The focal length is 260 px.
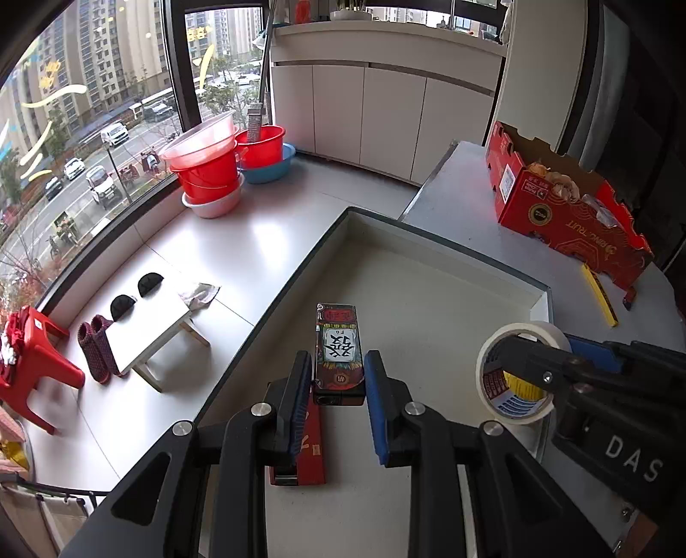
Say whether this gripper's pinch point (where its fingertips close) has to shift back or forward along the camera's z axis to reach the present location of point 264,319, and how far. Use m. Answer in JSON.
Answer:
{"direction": "forward", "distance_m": 0.035}

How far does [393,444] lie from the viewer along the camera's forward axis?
0.222 feet

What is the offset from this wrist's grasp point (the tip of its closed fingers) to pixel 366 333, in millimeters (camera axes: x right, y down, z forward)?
(22, -5, 63)

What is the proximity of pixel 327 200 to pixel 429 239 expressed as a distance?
42.26 inches

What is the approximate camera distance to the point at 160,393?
2.149 feet

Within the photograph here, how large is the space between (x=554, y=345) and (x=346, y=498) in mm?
144

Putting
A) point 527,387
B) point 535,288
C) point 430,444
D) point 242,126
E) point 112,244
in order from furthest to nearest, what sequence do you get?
point 242,126 > point 112,244 > point 535,288 > point 527,387 > point 430,444

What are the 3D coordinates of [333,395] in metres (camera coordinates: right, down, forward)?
(-0.001, 0.046, 0.113)

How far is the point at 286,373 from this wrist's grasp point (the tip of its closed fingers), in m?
0.06

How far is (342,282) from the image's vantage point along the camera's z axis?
0.22m

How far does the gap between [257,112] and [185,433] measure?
1.44 metres

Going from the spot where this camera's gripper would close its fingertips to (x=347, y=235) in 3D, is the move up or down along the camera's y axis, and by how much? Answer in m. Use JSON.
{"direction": "up", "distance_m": 0.088}

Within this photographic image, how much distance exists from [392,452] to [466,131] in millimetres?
1187

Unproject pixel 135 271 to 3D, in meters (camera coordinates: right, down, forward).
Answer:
(-0.930, -0.100, 0.954)

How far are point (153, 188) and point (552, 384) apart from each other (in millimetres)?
1515

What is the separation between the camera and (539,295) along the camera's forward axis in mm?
191

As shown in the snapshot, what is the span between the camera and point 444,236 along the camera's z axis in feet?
0.88

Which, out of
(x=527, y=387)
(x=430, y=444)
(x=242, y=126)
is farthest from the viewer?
(x=242, y=126)

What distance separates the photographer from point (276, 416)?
77 millimetres

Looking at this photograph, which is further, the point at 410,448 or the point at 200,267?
the point at 200,267

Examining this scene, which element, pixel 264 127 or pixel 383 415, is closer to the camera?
pixel 383 415

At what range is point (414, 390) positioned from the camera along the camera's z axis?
168 millimetres

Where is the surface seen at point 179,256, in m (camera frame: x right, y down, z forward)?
(-0.687, -0.162, 1.002)

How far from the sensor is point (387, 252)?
24.4 centimetres

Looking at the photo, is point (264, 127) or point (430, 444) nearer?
point (430, 444)

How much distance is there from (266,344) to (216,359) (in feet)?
2.21

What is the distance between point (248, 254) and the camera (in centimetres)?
100.0
